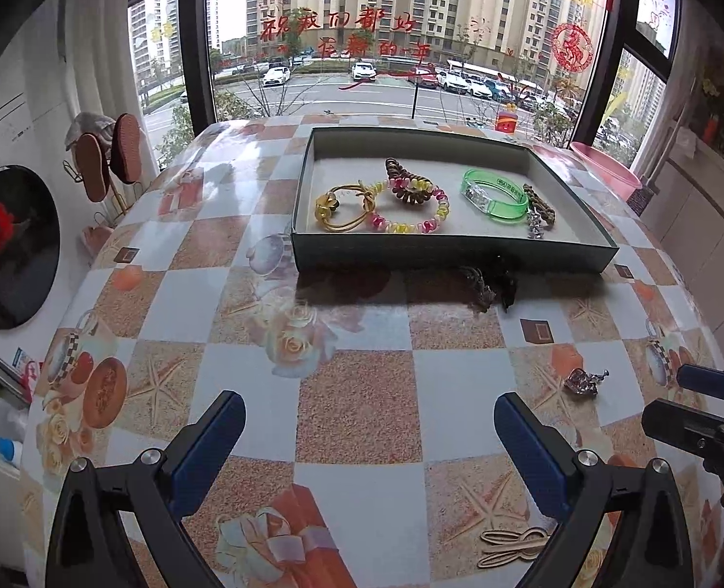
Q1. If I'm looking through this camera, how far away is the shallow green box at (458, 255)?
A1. 20.2 cm, roughly.

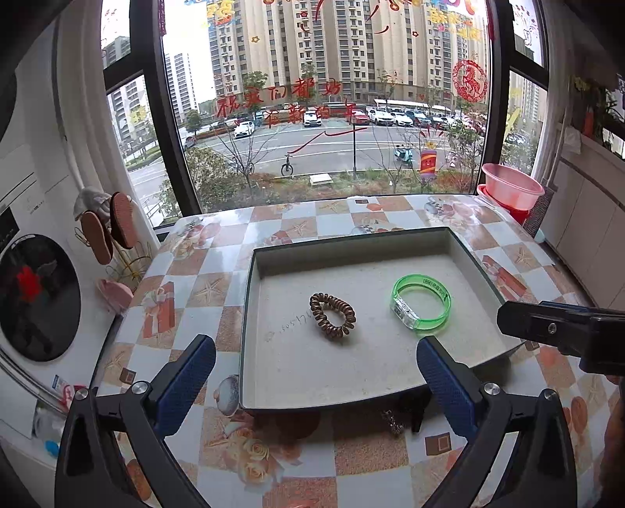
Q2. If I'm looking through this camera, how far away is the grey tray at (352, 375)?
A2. 21.4 cm, roughly.

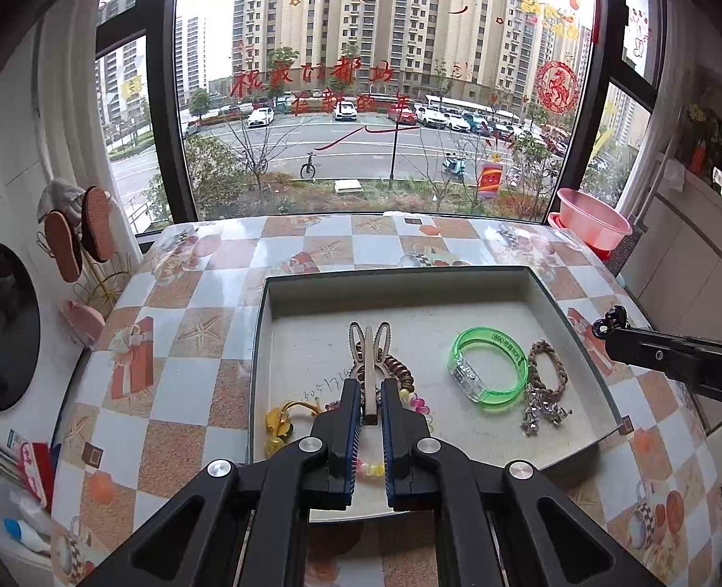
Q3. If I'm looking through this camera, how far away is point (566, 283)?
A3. 33.9 cm, roughly.

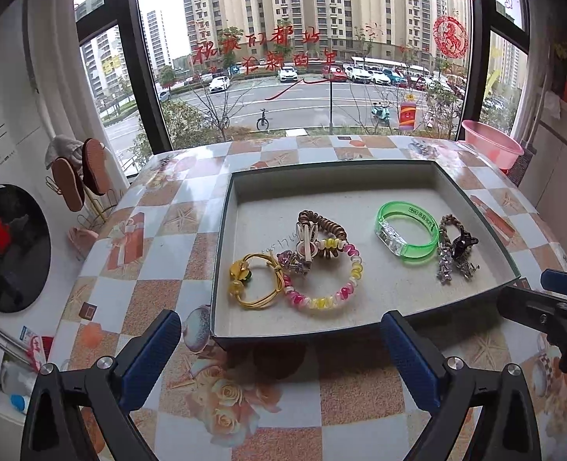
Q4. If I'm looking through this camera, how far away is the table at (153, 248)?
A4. 26.0 cm, roughly.

